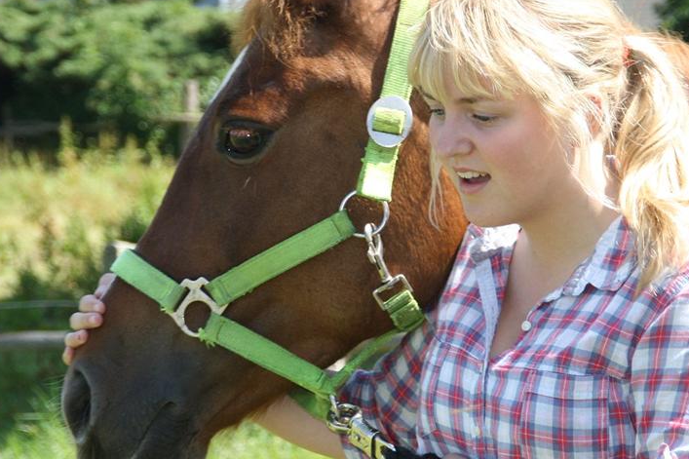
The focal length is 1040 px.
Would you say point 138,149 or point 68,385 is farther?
point 138,149

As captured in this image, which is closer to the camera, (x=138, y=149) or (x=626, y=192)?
(x=626, y=192)

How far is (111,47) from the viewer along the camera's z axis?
17133mm

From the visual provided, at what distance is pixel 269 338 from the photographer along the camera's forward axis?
6.26ft

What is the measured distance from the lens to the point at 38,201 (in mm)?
10830

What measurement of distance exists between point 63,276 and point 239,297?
5.61 m

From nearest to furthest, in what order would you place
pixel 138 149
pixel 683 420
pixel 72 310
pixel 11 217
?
pixel 683 420, pixel 72 310, pixel 11 217, pixel 138 149

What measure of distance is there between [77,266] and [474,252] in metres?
5.76

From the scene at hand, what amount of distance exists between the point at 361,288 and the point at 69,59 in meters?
16.5

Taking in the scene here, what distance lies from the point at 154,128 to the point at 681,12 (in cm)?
1003

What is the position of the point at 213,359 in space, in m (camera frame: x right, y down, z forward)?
(-0.24, 0.24, 1.91)

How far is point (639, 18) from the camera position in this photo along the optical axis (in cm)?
207

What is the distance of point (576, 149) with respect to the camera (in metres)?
1.46

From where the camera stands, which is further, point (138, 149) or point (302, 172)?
point (138, 149)

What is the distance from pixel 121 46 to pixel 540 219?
53.9ft

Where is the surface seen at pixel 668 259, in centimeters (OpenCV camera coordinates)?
(42, 4, 136)

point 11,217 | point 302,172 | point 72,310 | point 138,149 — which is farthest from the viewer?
point 138,149

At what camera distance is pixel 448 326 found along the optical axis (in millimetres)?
1646

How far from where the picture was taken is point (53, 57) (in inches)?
682

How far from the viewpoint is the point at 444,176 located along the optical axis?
1.86m

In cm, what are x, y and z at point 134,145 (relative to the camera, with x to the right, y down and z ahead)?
(-324, -129, 1600)

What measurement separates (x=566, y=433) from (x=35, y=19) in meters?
18.0

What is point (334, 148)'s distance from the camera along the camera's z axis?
1.85 meters
